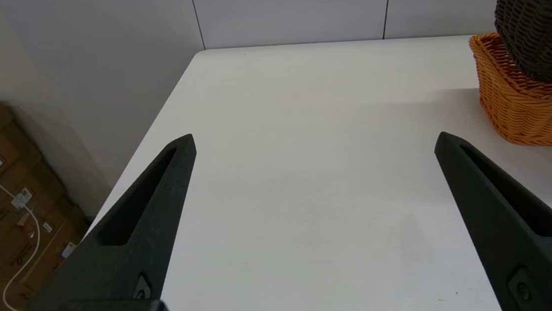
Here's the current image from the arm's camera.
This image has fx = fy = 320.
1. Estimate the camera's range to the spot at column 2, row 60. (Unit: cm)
82.8
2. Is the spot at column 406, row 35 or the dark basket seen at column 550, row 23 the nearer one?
dark basket seen at column 550, row 23
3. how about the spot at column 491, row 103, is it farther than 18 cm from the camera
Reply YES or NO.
YES
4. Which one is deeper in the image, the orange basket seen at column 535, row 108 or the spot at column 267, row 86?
spot at column 267, row 86
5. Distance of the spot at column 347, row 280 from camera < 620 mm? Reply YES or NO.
YES
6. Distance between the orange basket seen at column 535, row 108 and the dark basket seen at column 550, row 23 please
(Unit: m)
0.090
